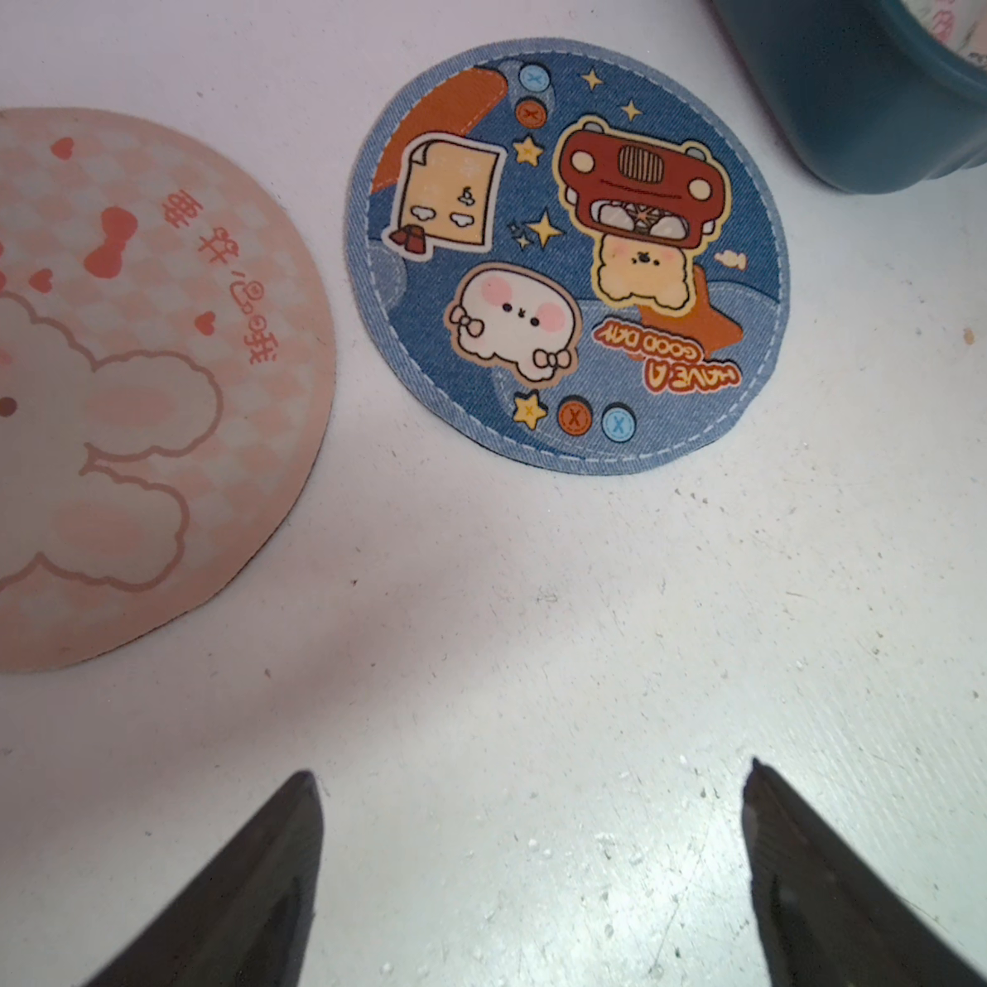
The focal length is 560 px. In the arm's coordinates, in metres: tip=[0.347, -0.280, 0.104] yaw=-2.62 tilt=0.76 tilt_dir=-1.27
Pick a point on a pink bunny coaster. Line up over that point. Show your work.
Pink bunny coaster: pixel (12, 387)
Going straight down, the gripper lands at: (469, 730)
Error right in the image: about -0.149 m
Error up in the image: about 0.100 m
Image right, in the arm's axes = (cos(yaw), sin(yaw)) = (cos(-2.62), sin(-2.62)) = (-0.867, -0.498)
Image up, in the arm's axes = (-sin(yaw), cos(yaw)) = (0.498, -0.867)
Move = error right * image right + error up * image up = -0.149 * (-0.867, -0.498) + 0.100 * (0.498, -0.867) = (0.179, -0.012) m
Goal = tip + move = (0.347, -0.280) + (0.179, -0.012) = (0.526, -0.292) m
Distance to move = sqrt(0.179^2 + (-0.012)^2) = 0.179 m
Lined up to begin with (within 0.02 m)? 0.179 >= 0.02, so no
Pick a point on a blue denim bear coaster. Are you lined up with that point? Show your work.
Blue denim bear coaster: pixel (567, 260)
Going straight down, the gripper lands at: (469, 730)
Error right in the image: about 0.035 m
Error up in the image: about 0.163 m
Image right, in the arm's axes = (cos(yaw), sin(yaw)) = (cos(-2.62), sin(-2.62)) = (-0.867, -0.498)
Image up, in the arm's axes = (-sin(yaw), cos(yaw)) = (0.498, -0.867)
Move = error right * image right + error up * image up = 0.035 * (-0.867, -0.498) + 0.163 * (0.498, -0.867) = (0.051, -0.159) m
Goal = tip + move = (0.347, -0.280) + (0.051, -0.159) = (0.398, -0.439) m
Distance to move = sqrt(0.051^2 + (-0.159)^2) = 0.167 m
Lined up (within 0.02 m)? 0.167 >= 0.02, so no
